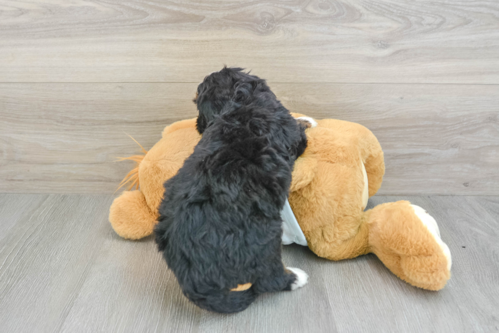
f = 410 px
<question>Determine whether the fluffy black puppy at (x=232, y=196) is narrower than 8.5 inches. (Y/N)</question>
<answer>Y</answer>
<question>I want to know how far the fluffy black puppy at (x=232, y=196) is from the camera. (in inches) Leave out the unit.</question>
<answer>19.4</answer>
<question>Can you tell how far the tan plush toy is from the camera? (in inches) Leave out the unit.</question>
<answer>23.6</answer>
